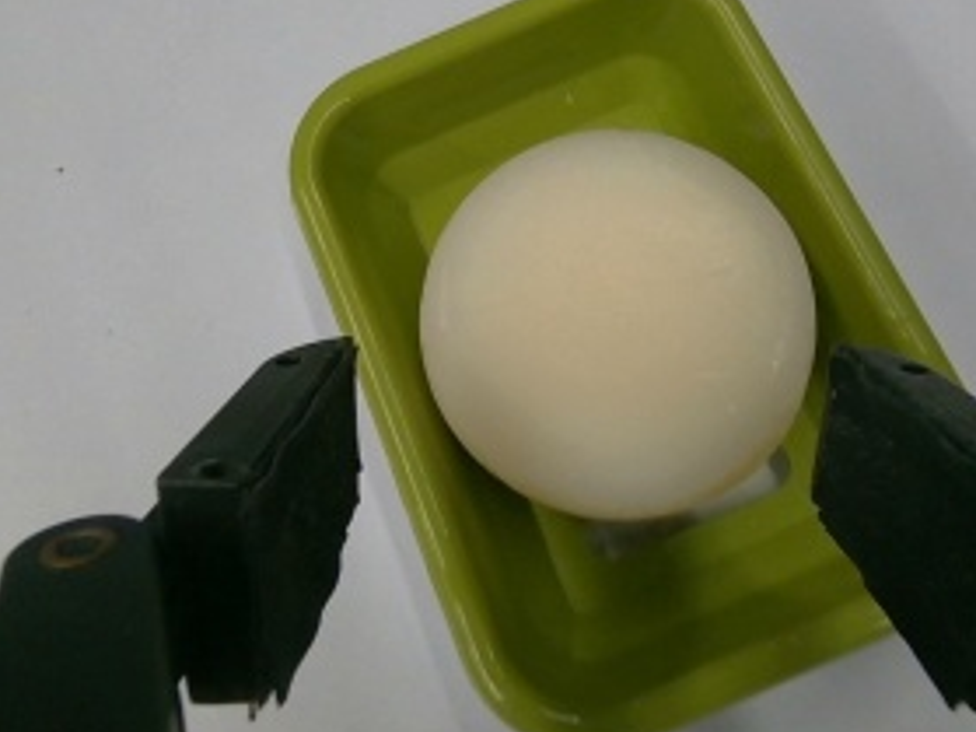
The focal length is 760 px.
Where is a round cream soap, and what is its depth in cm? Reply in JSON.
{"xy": [617, 316], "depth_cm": 11.9}
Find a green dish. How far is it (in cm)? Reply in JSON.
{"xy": [386, 176], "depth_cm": 16.1}
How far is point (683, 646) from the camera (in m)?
0.126
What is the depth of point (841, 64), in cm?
17.8
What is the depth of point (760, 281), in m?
0.121
